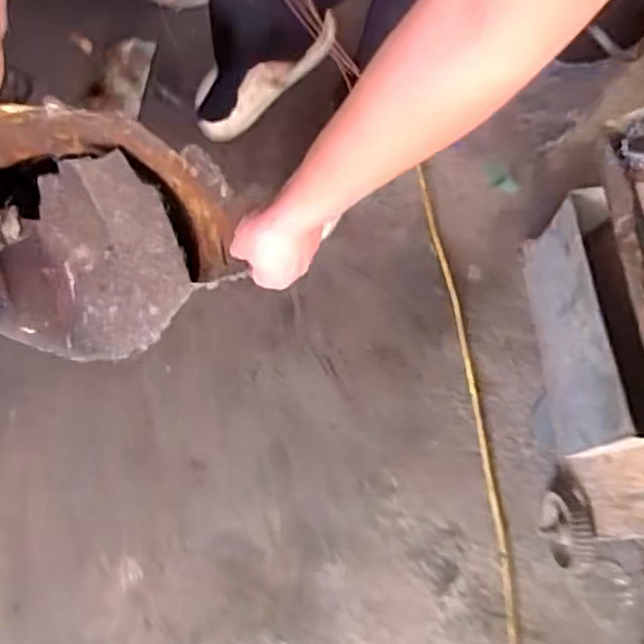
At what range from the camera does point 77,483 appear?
953 millimetres

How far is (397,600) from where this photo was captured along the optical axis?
39.39 inches

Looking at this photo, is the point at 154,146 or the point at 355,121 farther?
the point at 154,146

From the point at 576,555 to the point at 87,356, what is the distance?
0.72 meters

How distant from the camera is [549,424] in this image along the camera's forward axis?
1.09 meters

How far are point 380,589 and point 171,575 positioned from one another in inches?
12.57

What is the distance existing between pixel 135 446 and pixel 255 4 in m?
0.65

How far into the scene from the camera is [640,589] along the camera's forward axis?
1.04m

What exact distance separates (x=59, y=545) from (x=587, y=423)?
0.75 metres

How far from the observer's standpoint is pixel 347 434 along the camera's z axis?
104.1 cm

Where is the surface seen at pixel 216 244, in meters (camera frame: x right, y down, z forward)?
(-0.115, -0.082, 0.688)

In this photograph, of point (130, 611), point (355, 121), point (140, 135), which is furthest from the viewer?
point (130, 611)

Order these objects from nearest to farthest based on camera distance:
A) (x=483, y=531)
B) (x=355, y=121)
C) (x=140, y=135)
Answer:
(x=355, y=121), (x=140, y=135), (x=483, y=531)

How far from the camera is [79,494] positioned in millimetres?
948

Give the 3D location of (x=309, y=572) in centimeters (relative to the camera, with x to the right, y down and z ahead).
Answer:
(-2.3, 38.7, 99.1)

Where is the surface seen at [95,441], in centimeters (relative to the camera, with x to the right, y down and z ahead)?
(-36.0, 19.0, 97.8)

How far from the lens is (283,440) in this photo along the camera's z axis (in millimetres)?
1015

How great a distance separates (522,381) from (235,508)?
50.6 cm

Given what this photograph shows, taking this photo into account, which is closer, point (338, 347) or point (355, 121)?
point (355, 121)

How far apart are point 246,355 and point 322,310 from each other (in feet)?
0.48

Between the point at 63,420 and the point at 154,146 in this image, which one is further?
the point at 63,420

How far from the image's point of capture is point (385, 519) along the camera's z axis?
101.8 centimetres

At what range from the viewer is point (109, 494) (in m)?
0.96
